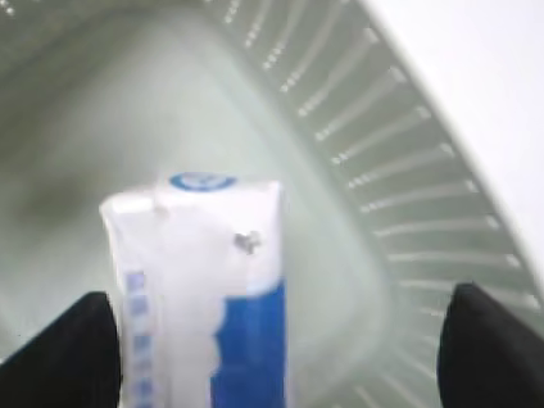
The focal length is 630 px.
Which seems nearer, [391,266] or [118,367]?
[118,367]

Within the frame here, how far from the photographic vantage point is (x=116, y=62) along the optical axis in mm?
288

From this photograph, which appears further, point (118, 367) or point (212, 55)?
point (212, 55)

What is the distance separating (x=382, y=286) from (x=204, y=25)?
145mm

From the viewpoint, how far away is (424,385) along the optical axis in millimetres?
286

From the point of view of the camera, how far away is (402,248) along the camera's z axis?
0.948ft

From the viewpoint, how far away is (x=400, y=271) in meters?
0.290

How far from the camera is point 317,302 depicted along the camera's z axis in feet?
0.943

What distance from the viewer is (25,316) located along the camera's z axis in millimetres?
283

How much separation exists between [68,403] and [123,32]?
0.736 ft

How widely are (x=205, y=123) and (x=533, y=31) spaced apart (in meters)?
0.162

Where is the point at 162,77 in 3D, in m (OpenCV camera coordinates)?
(-0.050, -0.058, 0.289)

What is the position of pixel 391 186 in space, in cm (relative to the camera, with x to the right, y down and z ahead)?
(5.3, -0.8, 27.4)

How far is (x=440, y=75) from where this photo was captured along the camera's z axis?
0.298m

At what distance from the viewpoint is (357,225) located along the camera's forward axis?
0.290 m

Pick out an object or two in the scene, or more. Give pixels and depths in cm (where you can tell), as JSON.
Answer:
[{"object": "carton", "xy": [204, 336]}, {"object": "basket", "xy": [416, 221], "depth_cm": 27.6}]

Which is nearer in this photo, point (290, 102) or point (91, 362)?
point (91, 362)

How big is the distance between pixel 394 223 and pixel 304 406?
9.2 cm
